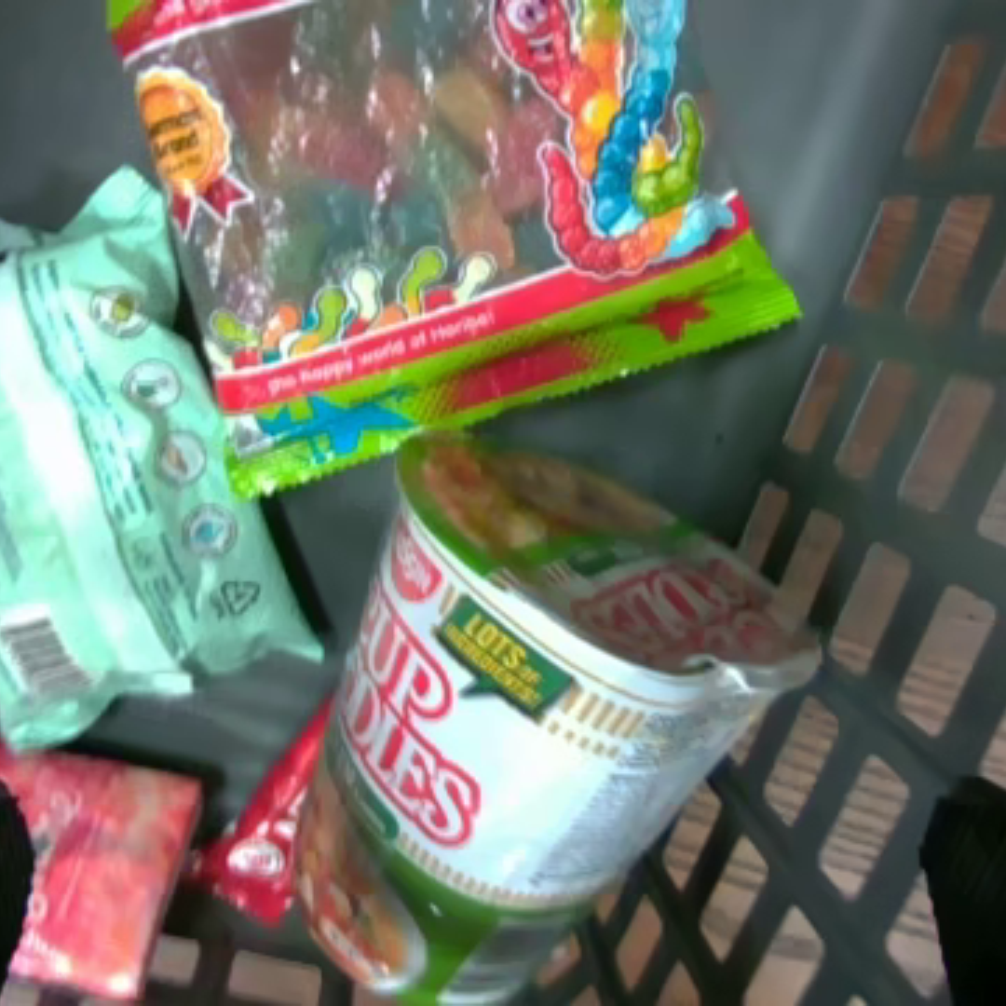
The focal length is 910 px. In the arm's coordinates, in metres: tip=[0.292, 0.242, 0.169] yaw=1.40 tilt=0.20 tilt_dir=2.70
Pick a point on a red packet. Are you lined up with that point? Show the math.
Red packet: at (110, 811)
Going straight down, the gripper lands at: (459, 598)
Offset right in the picture ≈ -0.088 m
Offset up in the picture ≈ -0.078 m
Picture right, in the arm's axes = (cos(yaw), sin(yaw)) = (cos(1.40), sin(1.40)) = (0.170, 0.985)
Picture up, in the arm's axes = (-sin(yaw), cos(yaw)) = (-0.985, 0.170)
Move = offset right × picture right + offset up × picture up = -0.088 × (0.170, 0.985) + (-0.078) × (-0.985, 0.170) = (0.062, -0.100) m
New position = tip + move = (0.292, 0.242) + (0.062, -0.100) = (0.354, 0.142) m
Distance to move = √(0.062² + (-0.100)²) = 0.118 m
Lined up (within 0.02 m)? 0.118 ≥ 0.02, so no
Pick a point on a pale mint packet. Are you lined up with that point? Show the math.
Pale mint packet: at (37, 392)
Going straight down, the gripper lands at: (459, 598)
Offset right in the picture ≈ -0.091 m
Offset up in the picture ≈ 0.029 m
Picture right, in the arm's axes = (cos(yaw), sin(yaw)) = (cos(1.40), sin(1.40)) = (0.170, 0.985)
Picture up, in the arm's axes = (-sin(yaw), cos(yaw)) = (-0.985, 0.170)
Move = offset right × picture right + offset up × picture up = -0.091 × (0.170, 0.985) + 0.029 × (-0.985, 0.170) = (-0.044, -0.085) m
New position = tip + move = (0.292, 0.242) + (-0.044, -0.085) = (0.248, 0.157) m
Distance to move = √((-0.044)² + (-0.085)²) = 0.096 m
Lined up (within 0.02 m)? 0.096 ≥ 0.02, so no
